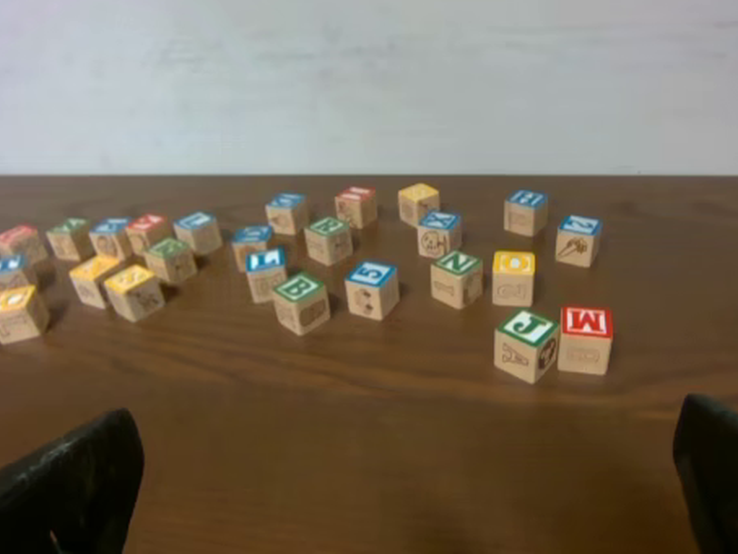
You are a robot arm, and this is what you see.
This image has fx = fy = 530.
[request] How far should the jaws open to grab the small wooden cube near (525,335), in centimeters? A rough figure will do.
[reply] I'd estimate 4 centimeters.
